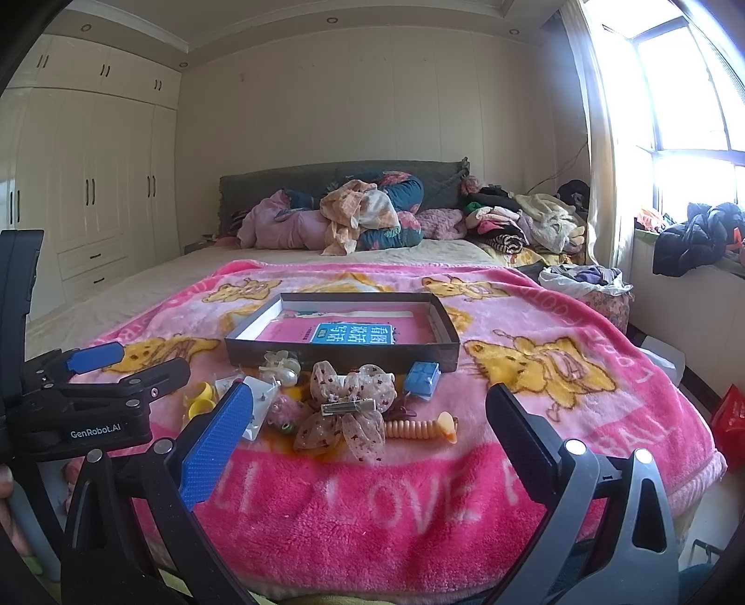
Q1. the small blue box near (423, 379), width
No need to be exact. Tell me briefly.
A1. Looks like 0.03 m.

Q2. I want the one farther from the camera, the dark box near (394, 358) or the pink blanket near (433, 521). Answer in a sentence.
A2. The dark box is further away.

Q3. What distance separates the small blue box near (423, 379) from the camera? No need to be exact. Tell me briefly.
A3. 0.29 m from the camera.

